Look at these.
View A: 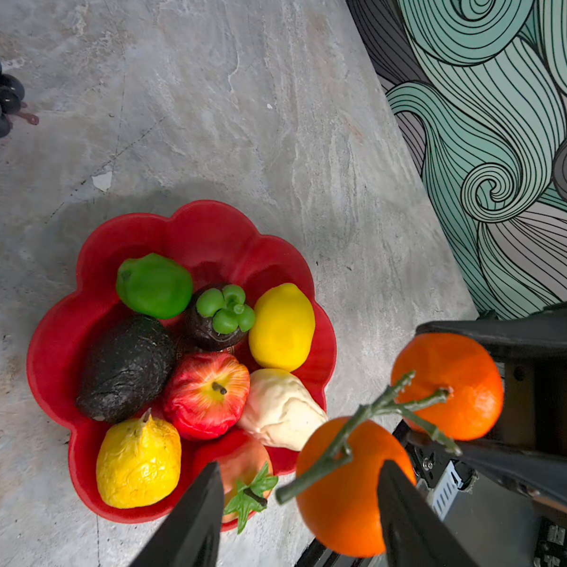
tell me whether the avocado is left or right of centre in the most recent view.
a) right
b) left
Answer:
b
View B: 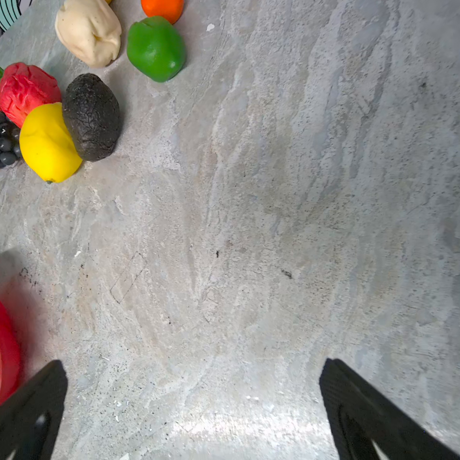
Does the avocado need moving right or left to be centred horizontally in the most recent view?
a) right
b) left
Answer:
a
